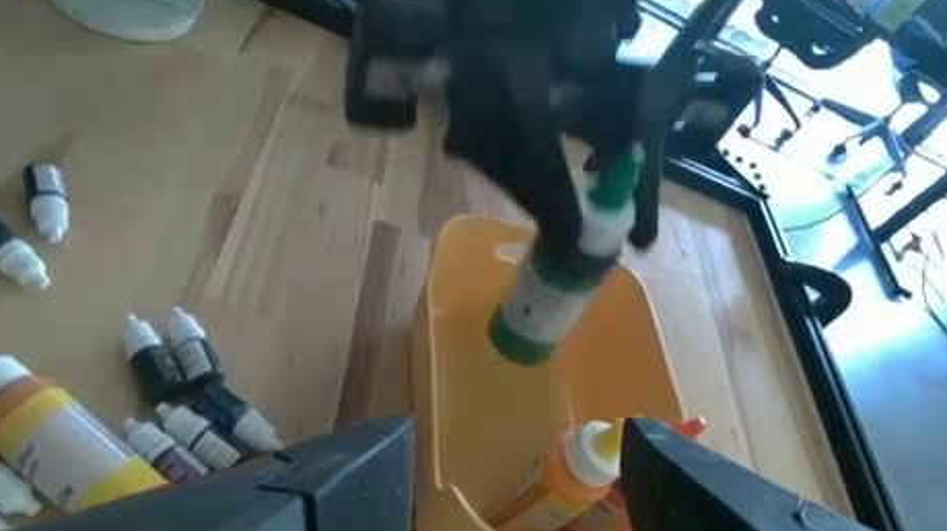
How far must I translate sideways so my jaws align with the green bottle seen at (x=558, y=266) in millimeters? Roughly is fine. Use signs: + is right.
26
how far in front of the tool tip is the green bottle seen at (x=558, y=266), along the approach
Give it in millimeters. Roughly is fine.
161
